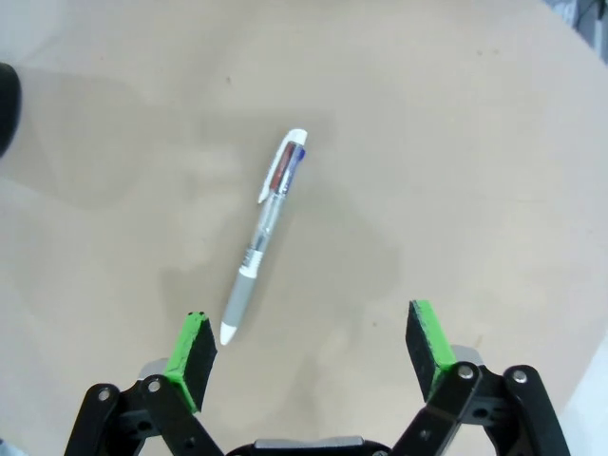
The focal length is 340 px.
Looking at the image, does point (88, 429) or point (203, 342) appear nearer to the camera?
point (88, 429)

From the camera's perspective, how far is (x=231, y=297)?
0.20 m

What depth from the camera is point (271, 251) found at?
0.690 feet

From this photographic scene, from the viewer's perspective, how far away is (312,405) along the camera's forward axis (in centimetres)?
23.7

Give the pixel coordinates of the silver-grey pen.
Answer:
(267,231)

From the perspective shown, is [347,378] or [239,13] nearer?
[239,13]

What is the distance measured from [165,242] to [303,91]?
4.88 inches

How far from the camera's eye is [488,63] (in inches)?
8.14

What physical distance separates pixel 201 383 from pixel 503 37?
0.966 ft

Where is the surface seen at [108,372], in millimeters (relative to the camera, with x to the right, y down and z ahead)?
(-143, 100, 210)

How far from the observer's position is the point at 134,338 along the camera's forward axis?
0.21 m

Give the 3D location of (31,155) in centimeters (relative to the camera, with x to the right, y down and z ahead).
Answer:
(-18.3, -5.4, 17.5)

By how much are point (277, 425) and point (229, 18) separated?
0.28m

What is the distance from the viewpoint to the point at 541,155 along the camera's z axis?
226 mm

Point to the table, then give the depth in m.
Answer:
(456, 142), 0.214 m

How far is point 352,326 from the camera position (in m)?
0.23

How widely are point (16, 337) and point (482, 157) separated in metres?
0.38

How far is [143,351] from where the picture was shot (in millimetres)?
211
